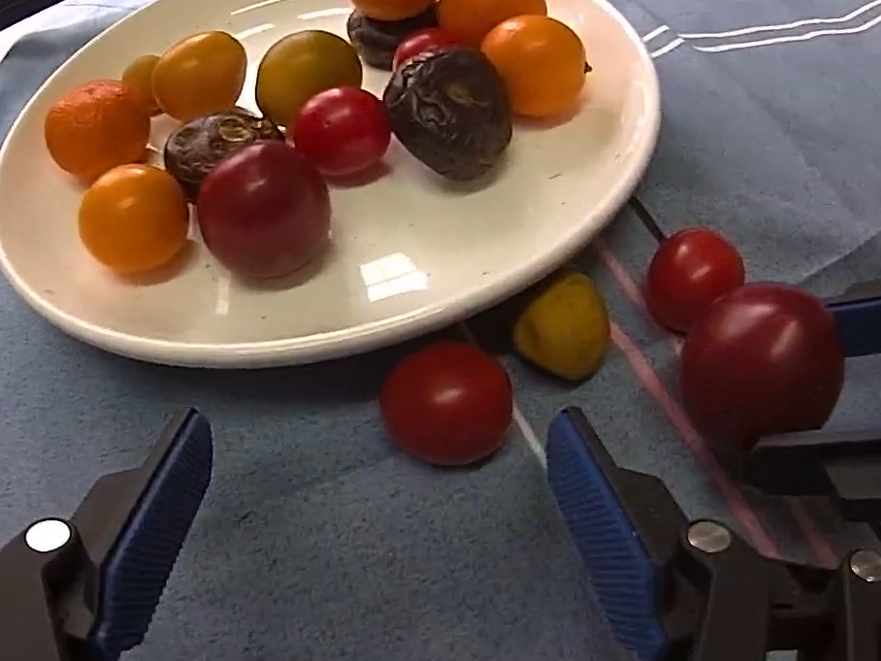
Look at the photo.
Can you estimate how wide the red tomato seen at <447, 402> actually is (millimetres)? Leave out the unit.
30

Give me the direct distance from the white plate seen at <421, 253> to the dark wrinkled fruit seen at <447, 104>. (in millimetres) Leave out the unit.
47

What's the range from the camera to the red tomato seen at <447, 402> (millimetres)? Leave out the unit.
128

